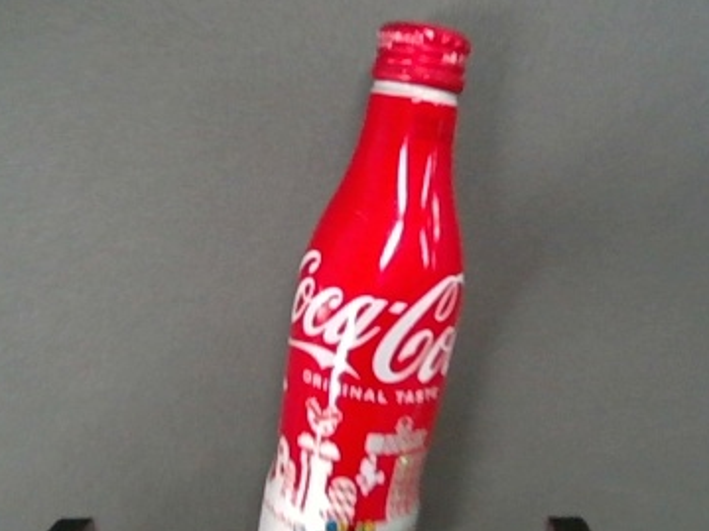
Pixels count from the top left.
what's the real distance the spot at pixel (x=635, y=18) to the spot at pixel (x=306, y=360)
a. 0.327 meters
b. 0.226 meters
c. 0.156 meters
c.
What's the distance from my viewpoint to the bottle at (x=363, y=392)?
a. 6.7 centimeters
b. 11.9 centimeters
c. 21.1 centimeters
c.
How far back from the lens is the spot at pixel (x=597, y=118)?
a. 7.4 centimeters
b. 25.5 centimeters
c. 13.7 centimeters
b.
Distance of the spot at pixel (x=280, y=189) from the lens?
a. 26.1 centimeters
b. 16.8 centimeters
a.
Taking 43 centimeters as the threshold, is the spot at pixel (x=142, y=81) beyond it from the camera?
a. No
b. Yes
a.
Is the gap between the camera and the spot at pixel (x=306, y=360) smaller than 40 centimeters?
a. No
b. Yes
b.
